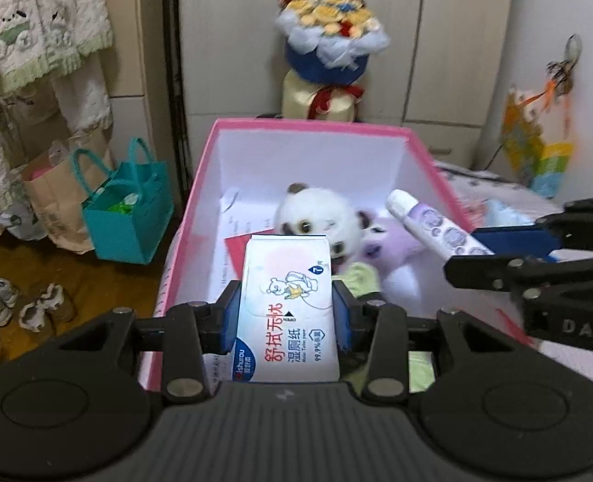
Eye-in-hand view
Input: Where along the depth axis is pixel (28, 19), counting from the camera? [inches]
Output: 19.4
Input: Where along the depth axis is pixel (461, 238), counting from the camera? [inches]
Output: 7.1
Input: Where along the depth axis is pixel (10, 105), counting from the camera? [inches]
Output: 35.1
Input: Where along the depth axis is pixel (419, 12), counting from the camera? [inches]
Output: 32.1
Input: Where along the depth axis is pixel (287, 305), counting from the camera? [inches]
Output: 5.6
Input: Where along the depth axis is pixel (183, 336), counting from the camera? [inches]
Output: 3.3
